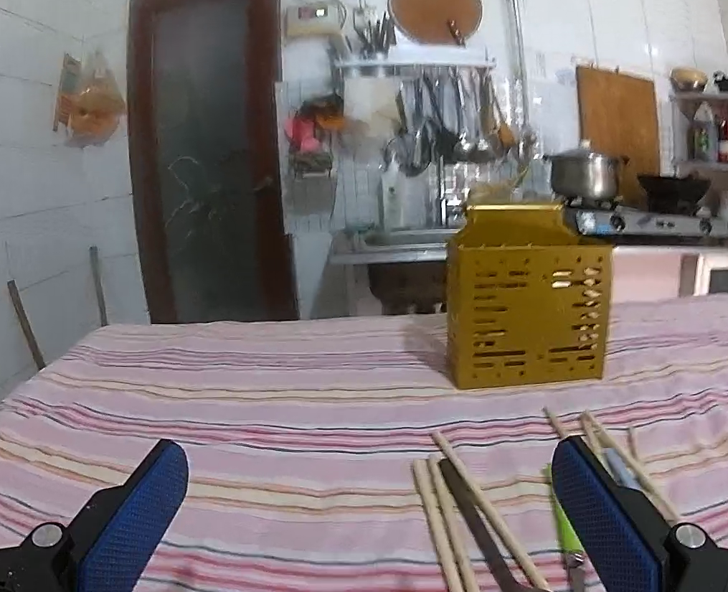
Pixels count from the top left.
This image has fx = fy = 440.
Range to the surface at (409, 41)?
a: 0.85 meters
b: 2.68 meters
c: 1.51 meters
d: 0.48 meters
-> c
Depth estimate for the surface at (198, 11), please.
a: 0.80 meters
b: 2.71 meters
c: 1.47 meters
-> c
Let me know the depth of the surface at (107, 87).
a: 2.00 meters
b: 1.41 meters
c: 0.70 meters
d: 0.99 meters
-> b
